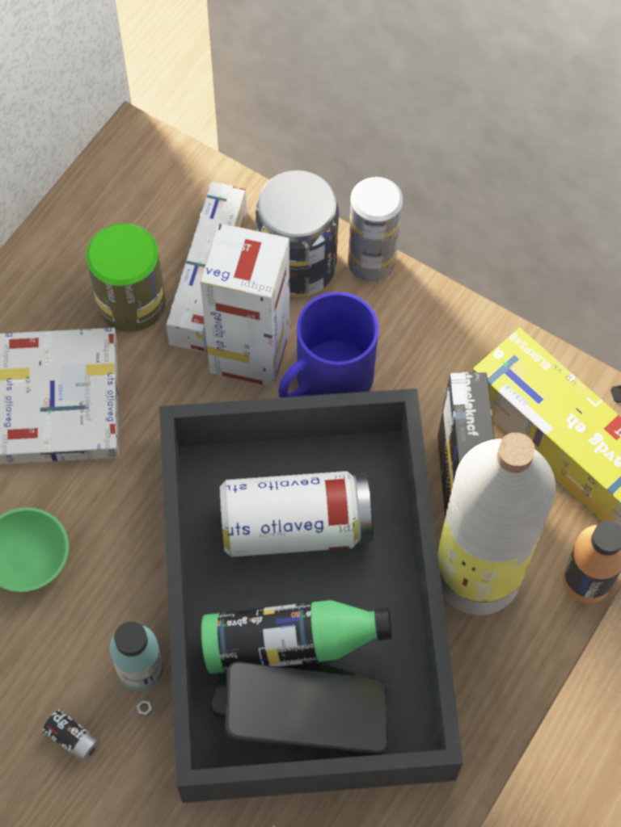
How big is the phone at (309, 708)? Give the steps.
Physical size ≈ 15.6 cm
Edge pixels: (226, 699), (386, 717)
Size in the image = √((386 − 226)² + (717 − 699)²) = 161 px
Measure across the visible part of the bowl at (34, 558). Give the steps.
Physical size ≈ 8.2 cm
Edge pixels: (34, 508), (34, 589)
Size in the image = 589 − 508 = 81 px
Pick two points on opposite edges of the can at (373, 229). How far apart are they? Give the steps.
Physical size ≈ 5.2 cm
Edge pixels: (349, 228), (399, 231)
Size in the image = √((399 − 349)² + (231 − 228)²) = 50 px
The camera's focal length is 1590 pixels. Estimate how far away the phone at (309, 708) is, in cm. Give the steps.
Distance = focal length × physical size / size in the image = 1590 × 15.6 / 161 = 154.1 cm
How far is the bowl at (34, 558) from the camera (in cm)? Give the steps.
Distance = focal length × physical size / size in the image = 1590 × 8.2 / 81 = 161.0 cm
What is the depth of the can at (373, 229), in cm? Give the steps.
Distance = focal length × physical size / size in the image = 1590 × 5.2 / 50 = 165.4 cm
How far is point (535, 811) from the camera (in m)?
2.382
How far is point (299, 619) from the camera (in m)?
1.496
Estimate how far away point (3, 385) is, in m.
1.656
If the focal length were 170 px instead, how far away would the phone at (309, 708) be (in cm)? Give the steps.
Distance = focal length × physical size / size in the image = 170 × 15.6 / 161 = 16.5 cm
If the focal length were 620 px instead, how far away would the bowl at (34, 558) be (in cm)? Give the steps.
Distance = focal length × physical size / size in the image = 620 × 8.2 / 81 = 62.8 cm
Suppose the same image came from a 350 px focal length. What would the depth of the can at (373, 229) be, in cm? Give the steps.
Distance = focal length × physical size / size in the image = 350 × 5.2 / 50 = 36.4 cm
